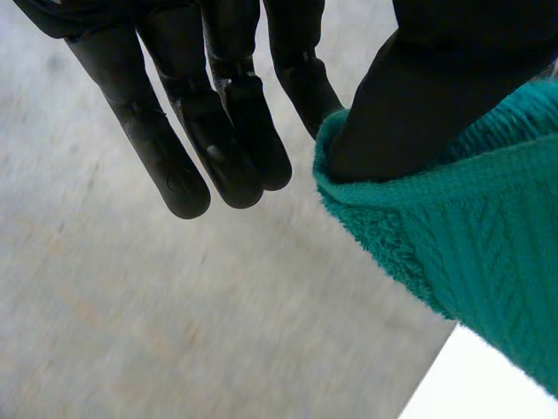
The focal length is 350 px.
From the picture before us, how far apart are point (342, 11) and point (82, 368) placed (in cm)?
102.2

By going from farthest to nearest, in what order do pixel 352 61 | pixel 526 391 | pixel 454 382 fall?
1. pixel 352 61
2. pixel 454 382
3. pixel 526 391

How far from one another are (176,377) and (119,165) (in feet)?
1.461

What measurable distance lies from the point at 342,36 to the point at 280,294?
0.672 metres

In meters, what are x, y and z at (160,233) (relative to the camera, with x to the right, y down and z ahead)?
(-0.243, 0.050, 0.713)

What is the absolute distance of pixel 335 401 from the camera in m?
0.660

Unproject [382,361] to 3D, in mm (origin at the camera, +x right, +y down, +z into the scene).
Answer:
(208, 305, 690)

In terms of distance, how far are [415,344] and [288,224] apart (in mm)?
360

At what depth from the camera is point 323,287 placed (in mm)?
719

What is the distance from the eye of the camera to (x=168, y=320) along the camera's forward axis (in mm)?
669

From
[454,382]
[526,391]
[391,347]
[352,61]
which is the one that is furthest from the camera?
[352,61]

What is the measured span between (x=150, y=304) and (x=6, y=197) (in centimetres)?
36.6

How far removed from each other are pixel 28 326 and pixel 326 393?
22.56 inches

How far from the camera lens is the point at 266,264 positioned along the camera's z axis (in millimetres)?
719

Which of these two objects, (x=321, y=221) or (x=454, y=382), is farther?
(x=321, y=221)

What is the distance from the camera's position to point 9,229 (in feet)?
2.246

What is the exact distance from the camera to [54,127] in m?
0.753

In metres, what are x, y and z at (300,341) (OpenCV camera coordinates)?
(0.042, 0.260, 0.684)

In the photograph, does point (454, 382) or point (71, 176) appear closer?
point (454, 382)

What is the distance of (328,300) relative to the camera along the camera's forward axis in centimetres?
71.3

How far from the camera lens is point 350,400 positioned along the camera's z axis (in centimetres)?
66.4

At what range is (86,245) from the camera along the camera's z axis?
691mm

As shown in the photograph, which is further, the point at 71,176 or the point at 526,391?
the point at 71,176
